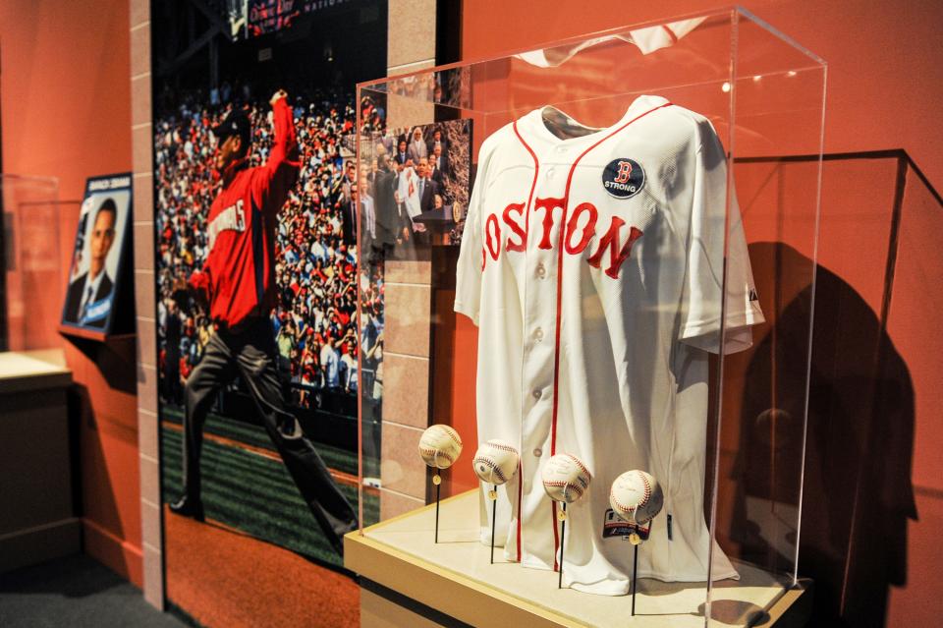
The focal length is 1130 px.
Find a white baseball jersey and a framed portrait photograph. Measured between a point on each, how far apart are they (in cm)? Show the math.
White baseball jersey: at (604, 324), depth ≈ 181.7 cm
Framed portrait photograph: at (98, 256), depth ≈ 364.1 cm
Difference across the image ≈ 143.3 cm
Depth difference = 364.1 − 181.7 = 182.4 cm
Straight-line distance = √(difference across the image² + depth difference²) = √(143.3² + 182.4²) = 232.0 cm
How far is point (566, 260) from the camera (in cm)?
184.5
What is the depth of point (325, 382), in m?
2.826
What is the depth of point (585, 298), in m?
1.830
